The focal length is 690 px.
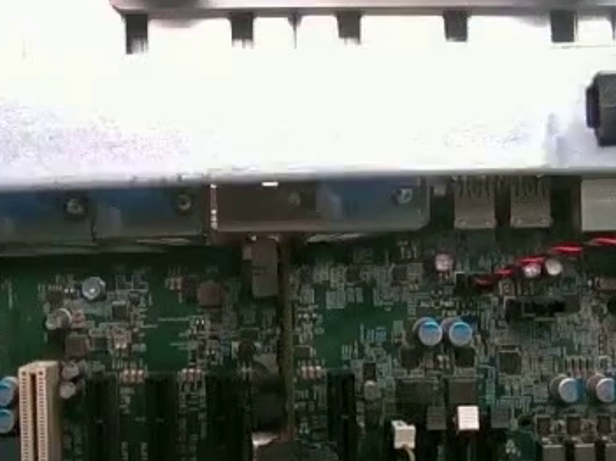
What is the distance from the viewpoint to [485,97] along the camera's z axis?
8.9 cm

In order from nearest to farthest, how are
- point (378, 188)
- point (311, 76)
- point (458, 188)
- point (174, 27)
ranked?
point (311, 76)
point (378, 188)
point (458, 188)
point (174, 27)

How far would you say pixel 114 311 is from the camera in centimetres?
23.3

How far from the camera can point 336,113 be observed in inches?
3.46

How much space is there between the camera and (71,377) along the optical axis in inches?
8.68

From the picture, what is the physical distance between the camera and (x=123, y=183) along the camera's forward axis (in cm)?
8.8

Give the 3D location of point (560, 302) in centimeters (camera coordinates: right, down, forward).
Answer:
(8.1, 2.3, 22.8)

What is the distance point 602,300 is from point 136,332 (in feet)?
0.525

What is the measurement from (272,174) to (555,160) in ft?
0.118

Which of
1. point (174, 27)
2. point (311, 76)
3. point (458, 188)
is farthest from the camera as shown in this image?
point (174, 27)

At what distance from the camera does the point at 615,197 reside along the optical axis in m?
0.214

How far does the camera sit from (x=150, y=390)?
228mm

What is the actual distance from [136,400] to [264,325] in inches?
2.02

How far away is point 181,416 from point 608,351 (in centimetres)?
14.7

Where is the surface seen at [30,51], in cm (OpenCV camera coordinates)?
(-10.5, -6.8, 25.6)

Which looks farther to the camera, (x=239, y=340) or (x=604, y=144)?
(x=239, y=340)

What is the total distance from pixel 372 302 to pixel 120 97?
16.4 centimetres

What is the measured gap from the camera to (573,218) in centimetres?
22.2

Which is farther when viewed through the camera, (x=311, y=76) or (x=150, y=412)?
(x=150, y=412)

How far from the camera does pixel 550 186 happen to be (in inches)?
8.96

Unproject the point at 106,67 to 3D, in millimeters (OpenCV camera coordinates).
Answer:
(-25, -21, 86)

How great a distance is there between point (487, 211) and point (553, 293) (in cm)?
4.1

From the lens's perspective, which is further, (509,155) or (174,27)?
(174,27)
